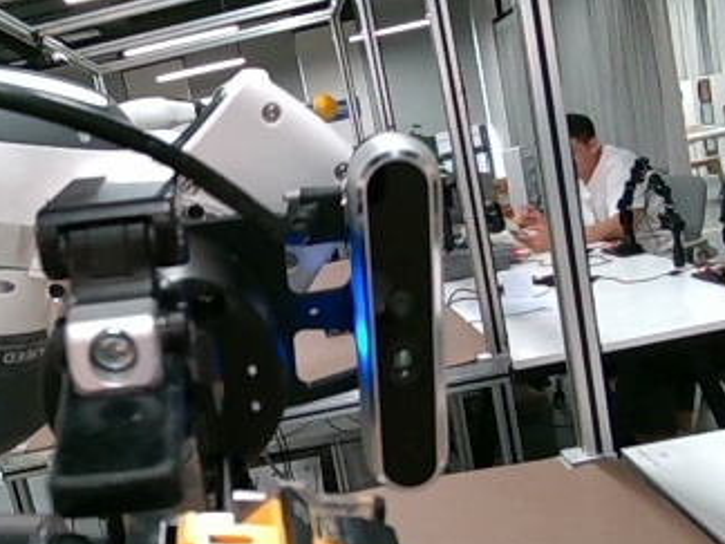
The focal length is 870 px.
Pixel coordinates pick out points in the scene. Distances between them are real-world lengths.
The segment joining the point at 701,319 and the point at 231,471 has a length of 2070 millimetres.
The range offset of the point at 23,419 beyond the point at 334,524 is 187 millimetres.
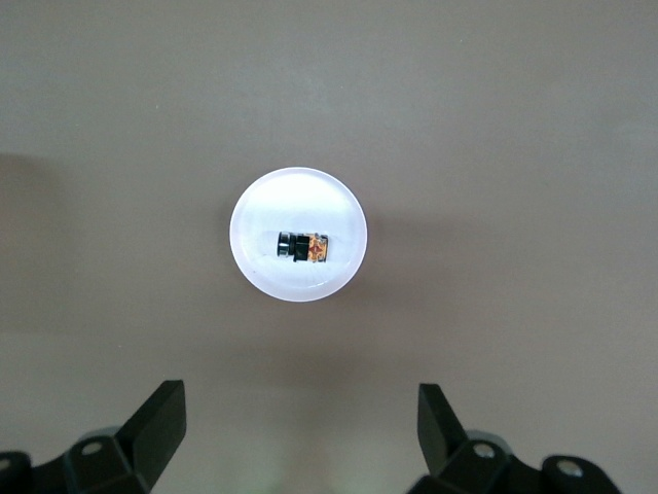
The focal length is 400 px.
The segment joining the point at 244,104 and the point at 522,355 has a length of 541 millimetres.
